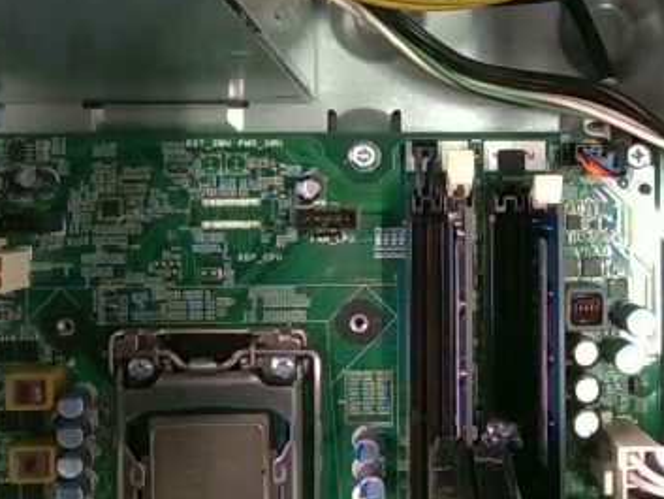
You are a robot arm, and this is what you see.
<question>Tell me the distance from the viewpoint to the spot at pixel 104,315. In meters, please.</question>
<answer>About 0.203 m from the camera.</answer>
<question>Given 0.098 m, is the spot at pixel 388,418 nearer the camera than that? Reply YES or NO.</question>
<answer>NO.</answer>
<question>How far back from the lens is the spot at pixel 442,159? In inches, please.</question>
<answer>Its depth is about 7.5 in.</answer>
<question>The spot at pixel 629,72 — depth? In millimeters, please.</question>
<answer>Its depth is about 198 mm.</answer>
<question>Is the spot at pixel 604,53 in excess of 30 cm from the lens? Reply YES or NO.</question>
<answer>NO.</answer>
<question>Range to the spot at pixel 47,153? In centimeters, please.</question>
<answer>Depth: 20.0 cm.</answer>
